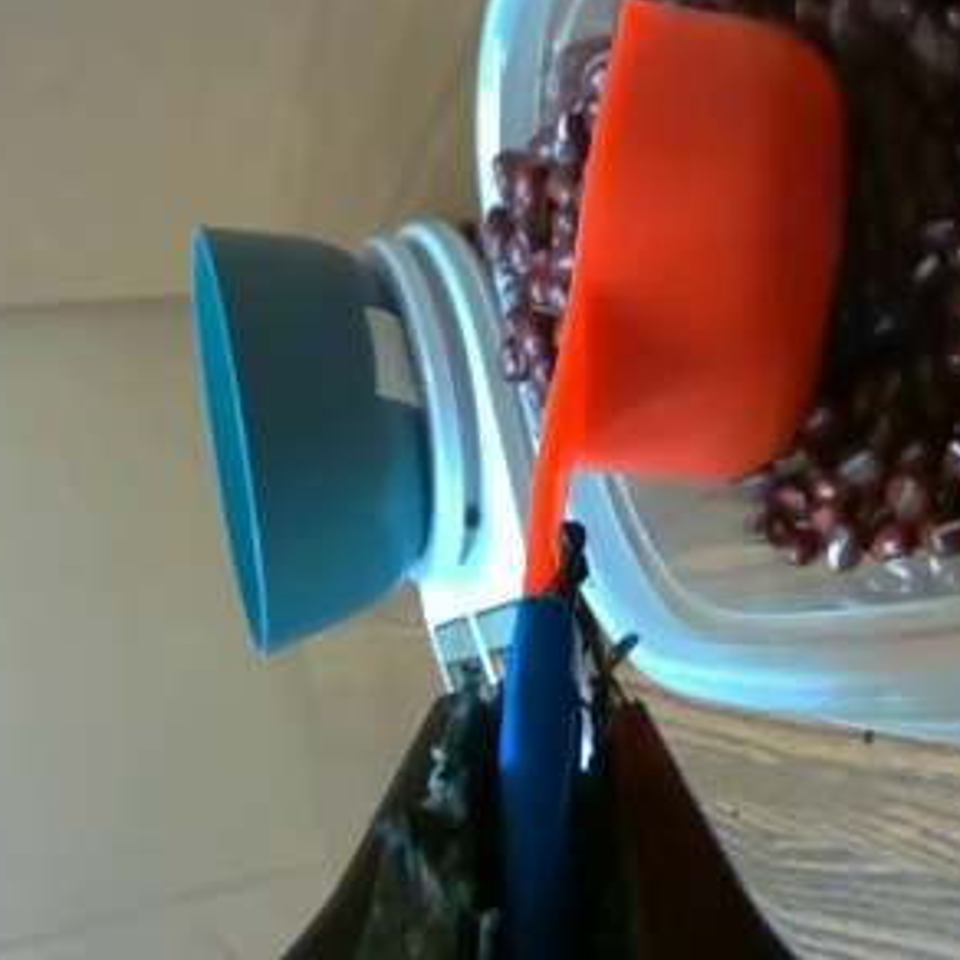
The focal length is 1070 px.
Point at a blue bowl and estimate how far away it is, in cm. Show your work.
Location: (310, 386)
Endpoints: (289, 239), (344, 620)
Apparent size = √((344 - 289)² + (620 - 239)²) = 385 px
True size ≈ 13.9 cm
Distance from the camera = focal length · true size / apparent size = 1070 · 13.9 / 385 = 38.6 cm
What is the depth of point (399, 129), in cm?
52.2
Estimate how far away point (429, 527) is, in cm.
39.6
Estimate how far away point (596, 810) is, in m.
0.073
